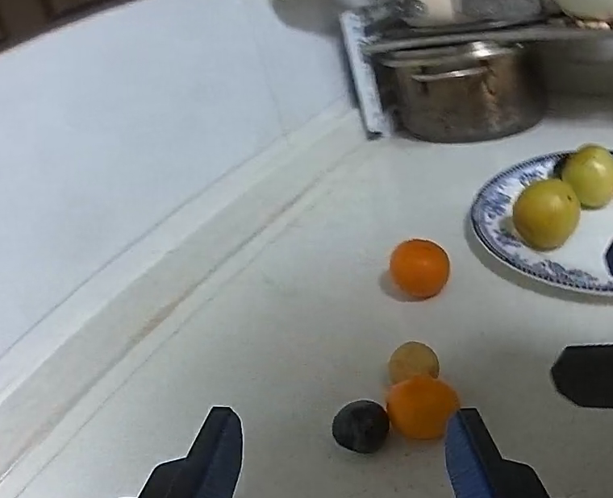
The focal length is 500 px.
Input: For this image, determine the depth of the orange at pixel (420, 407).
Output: The orange at pixel (420, 407) sits about 21.3 centimeters away.
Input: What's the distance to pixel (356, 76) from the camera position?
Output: 55.7 centimeters from the camera.
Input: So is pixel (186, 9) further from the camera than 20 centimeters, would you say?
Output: Yes.
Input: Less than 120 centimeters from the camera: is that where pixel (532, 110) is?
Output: Yes.
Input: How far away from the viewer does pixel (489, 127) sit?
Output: Its depth is about 50.9 centimeters.
